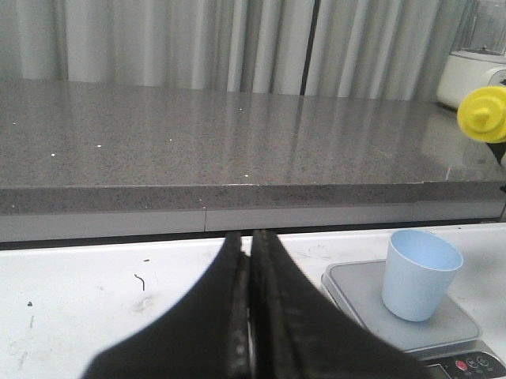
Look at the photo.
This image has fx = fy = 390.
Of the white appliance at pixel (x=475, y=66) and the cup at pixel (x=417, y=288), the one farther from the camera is the white appliance.
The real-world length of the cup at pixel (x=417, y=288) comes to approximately 100 mm.
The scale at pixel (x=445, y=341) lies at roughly 418 mm from the camera.
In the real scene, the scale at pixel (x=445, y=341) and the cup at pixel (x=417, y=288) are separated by 66 mm, point to point.
